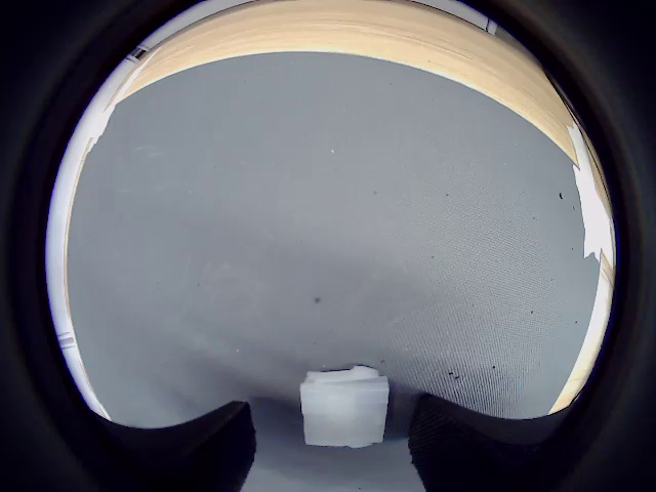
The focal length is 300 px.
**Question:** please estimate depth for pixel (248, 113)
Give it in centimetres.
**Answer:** Somewhere near 8.7 cm.

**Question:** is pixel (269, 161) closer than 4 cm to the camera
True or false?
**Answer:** False

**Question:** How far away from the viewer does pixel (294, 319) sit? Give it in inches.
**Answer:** The depth is 3.2 in.

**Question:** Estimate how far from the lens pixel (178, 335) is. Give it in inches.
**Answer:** 3.5 in.

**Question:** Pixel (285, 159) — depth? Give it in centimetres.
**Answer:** About 8.4 cm from the camera.

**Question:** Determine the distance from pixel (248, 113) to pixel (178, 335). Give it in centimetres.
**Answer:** 8.5 cm

